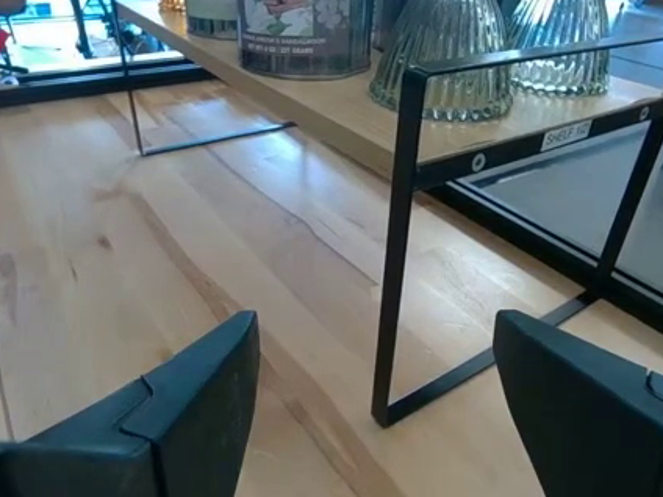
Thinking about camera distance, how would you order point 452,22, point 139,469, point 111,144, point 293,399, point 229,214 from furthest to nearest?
1. point 111,144
2. point 229,214
3. point 293,399
4. point 452,22
5. point 139,469

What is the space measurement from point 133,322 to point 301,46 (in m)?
0.197

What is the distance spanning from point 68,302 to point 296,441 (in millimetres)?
187

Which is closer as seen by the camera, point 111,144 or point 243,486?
point 243,486

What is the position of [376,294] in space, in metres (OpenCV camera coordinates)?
(0.031, 0.032, 0.355)

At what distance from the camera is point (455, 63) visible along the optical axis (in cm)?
17.5

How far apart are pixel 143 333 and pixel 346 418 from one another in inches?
5.46

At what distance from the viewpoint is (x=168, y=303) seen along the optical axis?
339mm

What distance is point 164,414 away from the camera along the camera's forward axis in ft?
0.210

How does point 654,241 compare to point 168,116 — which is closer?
point 168,116

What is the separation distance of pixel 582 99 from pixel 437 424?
184 millimetres

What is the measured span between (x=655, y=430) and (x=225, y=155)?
0.516 meters

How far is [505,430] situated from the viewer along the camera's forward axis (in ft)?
0.866

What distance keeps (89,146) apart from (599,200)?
1.870 m

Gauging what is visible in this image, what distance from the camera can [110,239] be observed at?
40.1cm

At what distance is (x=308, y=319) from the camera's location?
0.332 metres

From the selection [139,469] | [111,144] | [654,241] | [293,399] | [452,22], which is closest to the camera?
[139,469]

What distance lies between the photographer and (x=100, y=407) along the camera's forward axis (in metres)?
0.066

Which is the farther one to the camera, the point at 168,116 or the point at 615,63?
the point at 168,116

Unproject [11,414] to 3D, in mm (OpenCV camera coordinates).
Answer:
(-165, 86, 263)

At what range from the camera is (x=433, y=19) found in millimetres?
222

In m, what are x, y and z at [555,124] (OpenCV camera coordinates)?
(0.100, -0.055, 0.224)

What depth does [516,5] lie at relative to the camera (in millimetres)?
271
